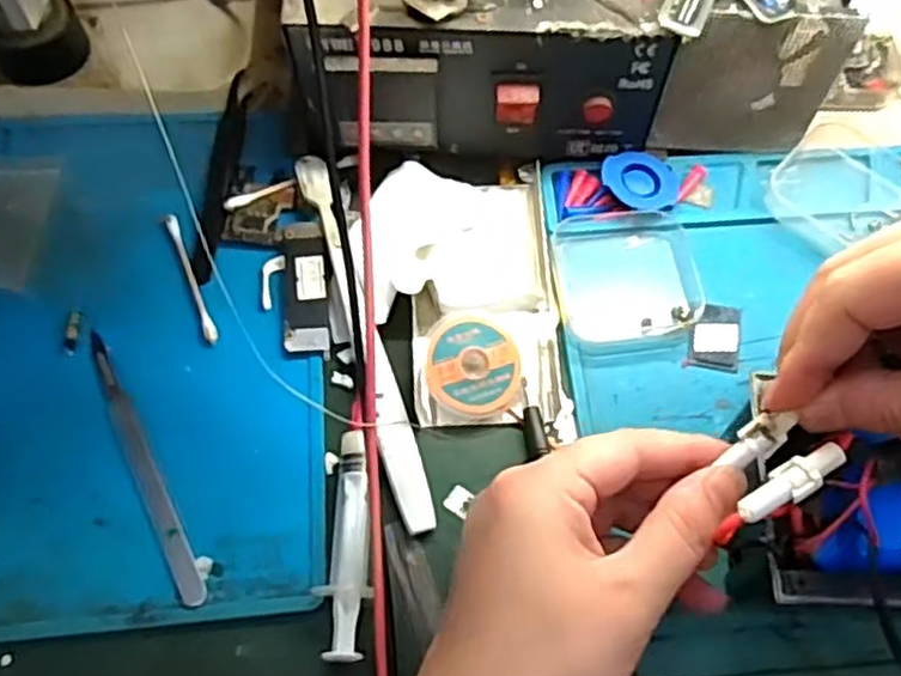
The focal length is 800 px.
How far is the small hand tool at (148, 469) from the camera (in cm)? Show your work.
Edges: (93, 330), (200, 607)
Physical size across the line of sight ≈ 12.0 cm
Size in pixels = √((200 − 93)² + (607 − 330)²) = 297 px
Distance = focal length × physical size ÷ size in pixels = 800 × 12.0 ÷ 297 = 32.3 cm
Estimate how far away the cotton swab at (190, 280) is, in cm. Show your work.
Edges: (168, 214), (213, 346)
Physical size across the line of sight ≈ 6.3 cm
Size in pixels = √((213 − 168)² + (346 − 214)²) = 139 px
Distance = focal length × physical size ÷ size in pixels = 800 × 6.3 ÷ 139 = 36.3 cm
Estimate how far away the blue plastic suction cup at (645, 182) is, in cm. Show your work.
Edges: (600, 182), (681, 182)
Physical size across the line of sight ≈ 3.9 cm
Size in pixels = 681 − 600 = 81 px
Distance = focal length × physical size ÷ size in pixels = 800 × 3.9 ÷ 81 = 38.5 cm
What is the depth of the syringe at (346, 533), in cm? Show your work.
Edges: (351, 430), (344, 664)
Physical size across the line of sight ≈ 9.0 cm
Size in pixels = √((351 − 344)² + (664 − 430)²) = 234 px
Distance = focal length × physical size ÷ size in pixels = 800 × 9.0 ÷ 234 = 30.8 cm
